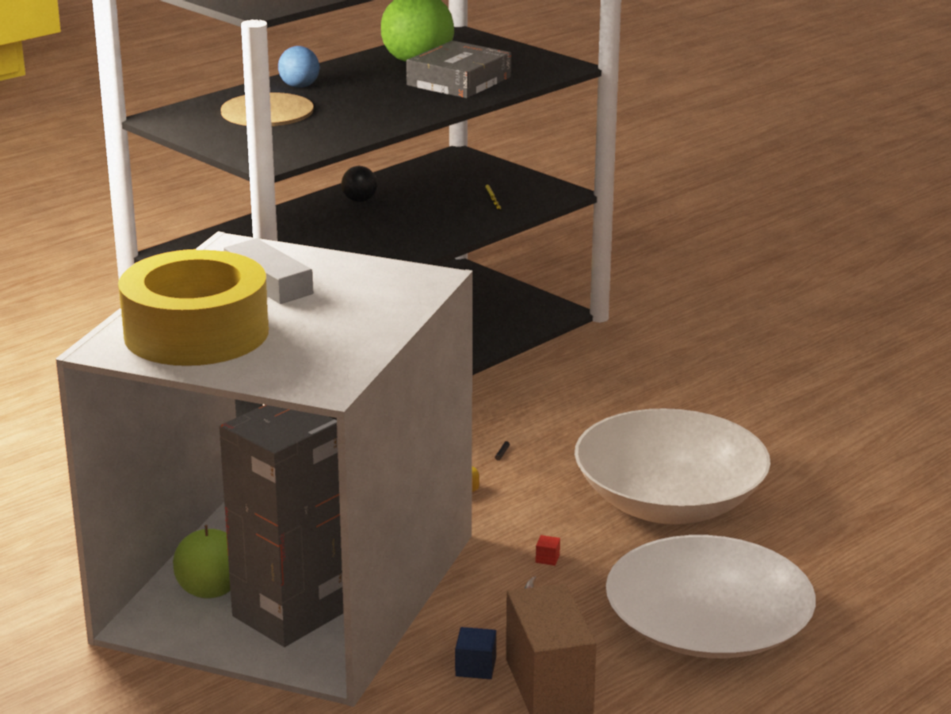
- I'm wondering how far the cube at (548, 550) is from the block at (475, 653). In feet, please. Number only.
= 0.6
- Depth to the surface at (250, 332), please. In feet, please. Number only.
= 4.6
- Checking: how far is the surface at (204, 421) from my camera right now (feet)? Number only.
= 5.4
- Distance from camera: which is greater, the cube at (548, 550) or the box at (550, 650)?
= cube
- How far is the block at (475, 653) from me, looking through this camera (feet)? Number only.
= 4.8
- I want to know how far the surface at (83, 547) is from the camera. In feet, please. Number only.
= 4.9
